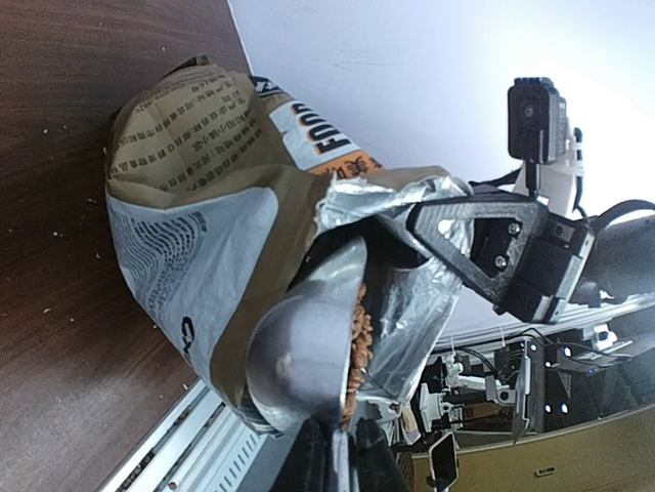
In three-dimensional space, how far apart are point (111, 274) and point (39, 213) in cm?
8.4 centimeters
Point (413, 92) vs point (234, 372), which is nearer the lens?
Point (234, 372)
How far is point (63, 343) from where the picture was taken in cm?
19.9 centimeters
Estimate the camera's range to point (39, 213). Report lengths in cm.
19.8 centimeters
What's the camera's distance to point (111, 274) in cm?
25.7 centimeters
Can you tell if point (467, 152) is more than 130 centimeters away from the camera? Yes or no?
No
